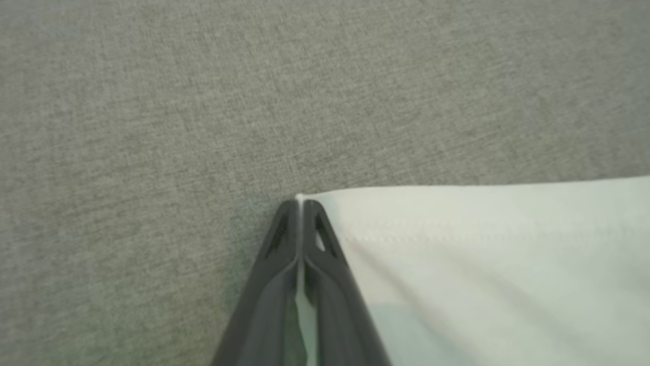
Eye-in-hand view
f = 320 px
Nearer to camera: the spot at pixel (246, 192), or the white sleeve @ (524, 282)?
The spot at pixel (246, 192).
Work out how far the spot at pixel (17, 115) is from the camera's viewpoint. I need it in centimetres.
8.5cm.
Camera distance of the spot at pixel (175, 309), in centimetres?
7.8cm.
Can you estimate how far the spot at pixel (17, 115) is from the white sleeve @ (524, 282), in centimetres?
17.3cm.
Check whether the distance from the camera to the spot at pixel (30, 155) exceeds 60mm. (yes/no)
Yes.
